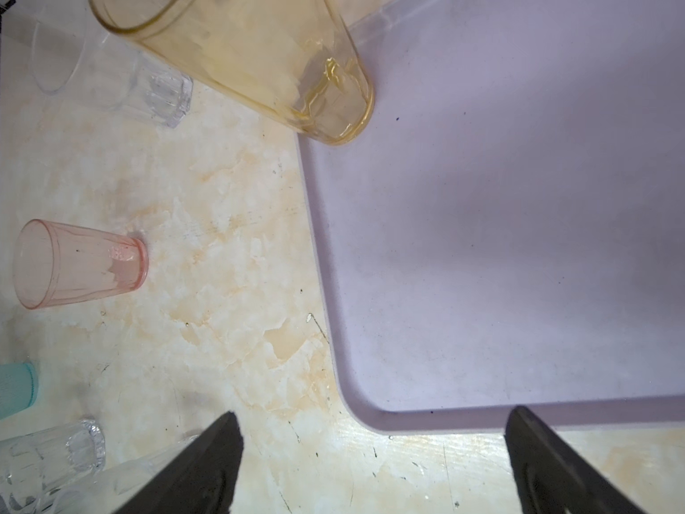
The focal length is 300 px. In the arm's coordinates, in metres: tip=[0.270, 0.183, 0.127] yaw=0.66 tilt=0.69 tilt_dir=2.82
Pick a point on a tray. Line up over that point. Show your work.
Tray: at (560, 230)
Where the gripper would land: (442, 351)
Gap right in the image: about 0.070 m
Gap up in the image: about 0.069 m
Image right, in the arm's axes = (cos(yaw), sin(yaw)) = (cos(0.66), sin(0.66)) = (0.790, 0.613)
Image up, in the arm's axes = (-sin(yaw), cos(yaw)) = (-0.613, 0.790)
Move = gap right * image right + gap up * image up = 0.070 * (0.790, 0.613) + 0.069 * (-0.613, 0.790) = (0.013, 0.097) m
Target = tip + move = (0.270, 0.183) + (0.013, 0.097) = (0.283, 0.280) m
Distance to move = sqrt(0.013^2 + 0.097^2) = 0.098 m
Lined up before the move (within 0.02 m)? 0.098 >= 0.02, so no
